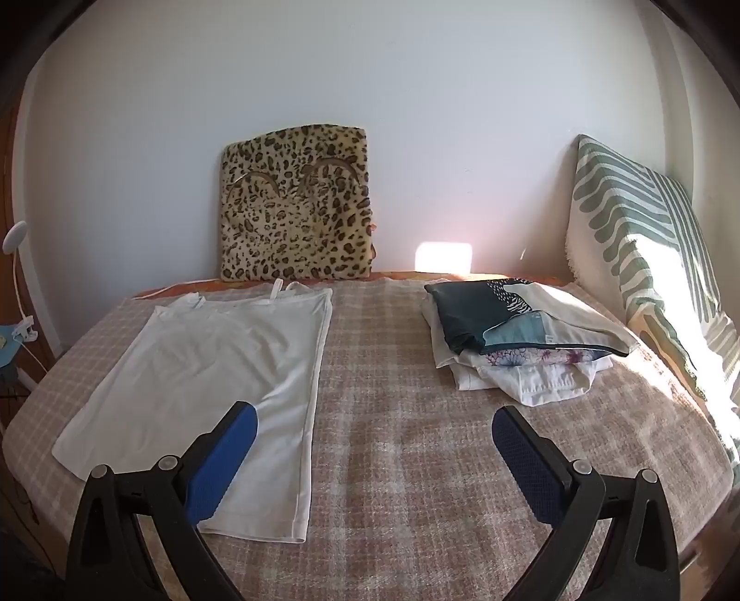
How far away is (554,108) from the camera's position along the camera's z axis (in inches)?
19.63

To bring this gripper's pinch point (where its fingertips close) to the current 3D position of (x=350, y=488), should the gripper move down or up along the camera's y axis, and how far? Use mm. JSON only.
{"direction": "down", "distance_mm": 98}

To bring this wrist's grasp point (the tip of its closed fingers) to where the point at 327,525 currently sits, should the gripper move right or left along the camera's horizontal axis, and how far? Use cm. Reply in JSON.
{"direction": "left", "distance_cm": 3.4}

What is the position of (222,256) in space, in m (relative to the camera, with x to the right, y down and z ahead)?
(-0.376, -0.153, 0.634)

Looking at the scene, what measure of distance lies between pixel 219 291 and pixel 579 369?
674mm

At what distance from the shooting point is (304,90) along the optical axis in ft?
1.652

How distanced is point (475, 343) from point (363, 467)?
0.538 feet

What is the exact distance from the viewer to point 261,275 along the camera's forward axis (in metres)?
0.628

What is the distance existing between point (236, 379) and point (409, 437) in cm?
22.1

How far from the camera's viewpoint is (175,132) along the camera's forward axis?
0.510 m

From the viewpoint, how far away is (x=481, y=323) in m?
0.319

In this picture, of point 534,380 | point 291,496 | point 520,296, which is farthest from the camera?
point 520,296

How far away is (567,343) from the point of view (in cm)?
29.0

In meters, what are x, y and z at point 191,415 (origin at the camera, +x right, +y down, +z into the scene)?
(-0.196, 0.106, 0.252)

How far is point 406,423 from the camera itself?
0.256 metres

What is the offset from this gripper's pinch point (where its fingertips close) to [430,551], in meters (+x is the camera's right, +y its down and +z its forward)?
(0.039, 0.125, 0.016)

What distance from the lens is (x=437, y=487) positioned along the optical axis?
7.66 inches

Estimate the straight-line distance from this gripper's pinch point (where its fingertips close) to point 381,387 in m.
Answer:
0.179

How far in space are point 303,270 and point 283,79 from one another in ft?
1.589

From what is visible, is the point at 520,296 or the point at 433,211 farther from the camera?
the point at 433,211

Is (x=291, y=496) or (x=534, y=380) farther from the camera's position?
(x=534, y=380)

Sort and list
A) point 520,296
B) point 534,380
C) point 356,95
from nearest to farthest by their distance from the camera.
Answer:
point 534,380
point 520,296
point 356,95

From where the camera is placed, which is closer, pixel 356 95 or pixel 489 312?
pixel 489 312

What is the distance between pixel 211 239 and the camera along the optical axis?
0.658 meters

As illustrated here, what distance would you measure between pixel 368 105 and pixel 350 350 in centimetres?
56.4

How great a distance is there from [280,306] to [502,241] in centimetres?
58.2

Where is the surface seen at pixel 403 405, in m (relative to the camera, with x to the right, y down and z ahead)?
(0.031, 0.089, 0.278)
